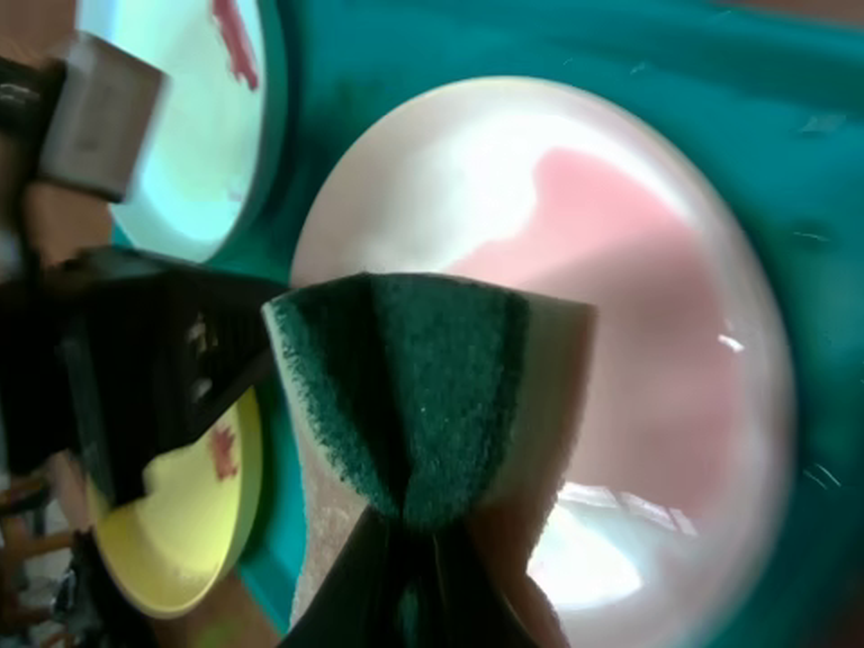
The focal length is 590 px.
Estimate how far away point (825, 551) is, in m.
0.135
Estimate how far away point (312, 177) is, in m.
0.255
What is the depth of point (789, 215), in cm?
13.5
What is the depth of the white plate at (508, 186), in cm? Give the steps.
Actual span ≈ 17.2 cm
Edge pixels: (403, 107), (758, 567)
Span in pixels = √((758 - 403)² + (567 - 107)²) = 581 px
Depth = focal length × actual span / span in pixels = 590 × 17.2 / 581 = 17.5 cm
